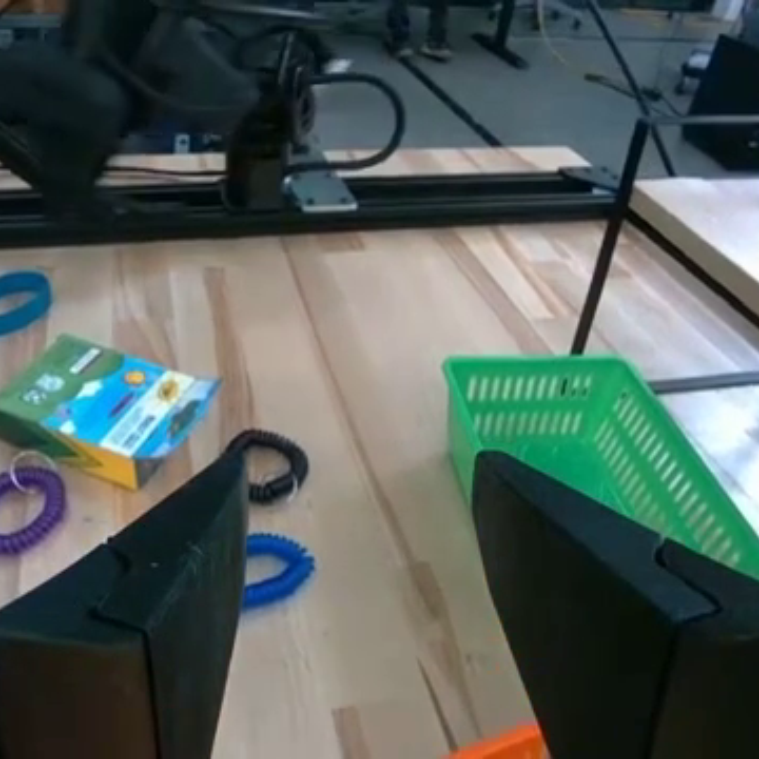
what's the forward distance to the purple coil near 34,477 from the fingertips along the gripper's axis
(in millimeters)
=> 226mm
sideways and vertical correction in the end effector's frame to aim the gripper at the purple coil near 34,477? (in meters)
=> 0.159m to the left / 0.122m down
